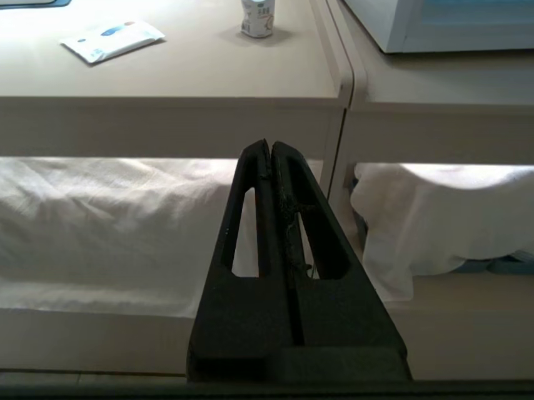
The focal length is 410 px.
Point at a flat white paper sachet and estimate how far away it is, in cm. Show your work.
Pixel: (113, 39)
Edges: (75, 52), (156, 28)
Apparent span = sqrt((156 - 75)^2 + (52 - 28)^2) = 84 px
Physical span: about 12.2 cm
Distance from the camera = focal length * physical span / apparent span = 410 * 12.2 / 84 = 59.5 cm
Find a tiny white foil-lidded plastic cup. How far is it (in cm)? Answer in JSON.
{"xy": [257, 8], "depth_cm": 56.9}
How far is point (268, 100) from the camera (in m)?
0.483
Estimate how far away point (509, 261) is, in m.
0.844
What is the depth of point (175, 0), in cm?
72.6
